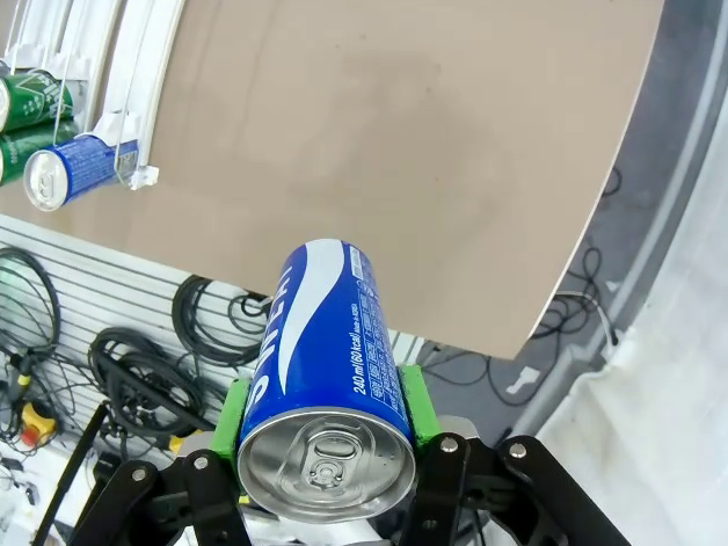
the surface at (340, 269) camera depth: 6.7 inches
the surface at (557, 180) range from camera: 16.6 inches
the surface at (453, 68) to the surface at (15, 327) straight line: 35.6 inches
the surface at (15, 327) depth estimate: 25.5 inches
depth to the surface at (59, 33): 12.8 inches
